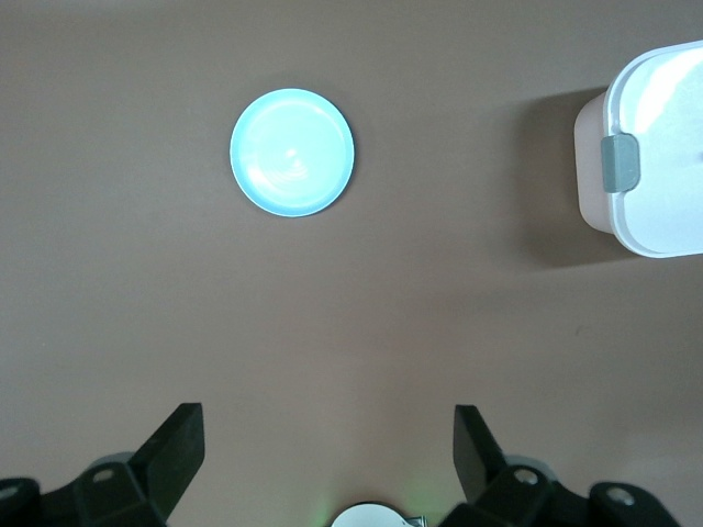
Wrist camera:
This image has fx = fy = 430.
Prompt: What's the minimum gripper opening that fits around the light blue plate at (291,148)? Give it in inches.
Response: Around 7.3 in across.

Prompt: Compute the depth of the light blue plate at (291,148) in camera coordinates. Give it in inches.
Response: I'd estimate 25.3 in.

